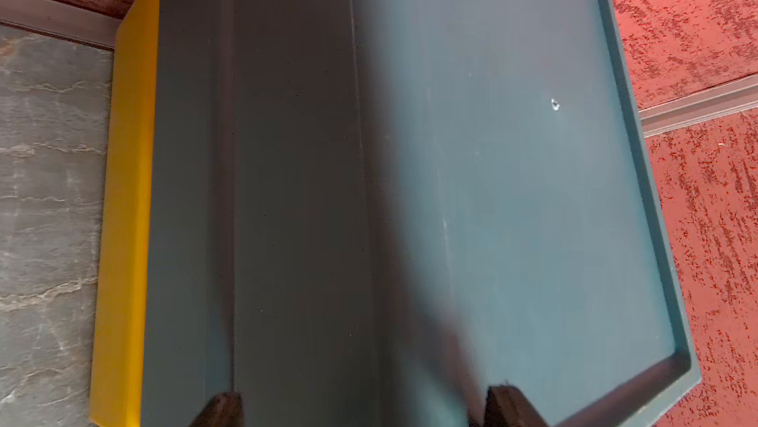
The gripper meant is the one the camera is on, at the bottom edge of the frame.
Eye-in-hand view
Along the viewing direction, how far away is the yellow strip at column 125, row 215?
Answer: 21.0 centimetres
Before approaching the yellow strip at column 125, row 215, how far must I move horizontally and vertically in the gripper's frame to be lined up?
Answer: 11.1 centimetres to the left; 3.1 centimetres down
